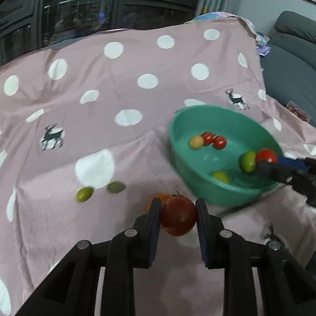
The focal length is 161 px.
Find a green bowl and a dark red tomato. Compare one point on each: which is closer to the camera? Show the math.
Green bowl: pixel (180, 159), depth ≈ 20.4 cm
Dark red tomato: pixel (178, 219), depth ≈ 10.3 cm
Depths: 10.3 < 20.4
Closer to the camera: dark red tomato
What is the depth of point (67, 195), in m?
0.210
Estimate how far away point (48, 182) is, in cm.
19.7
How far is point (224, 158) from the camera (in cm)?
32.8
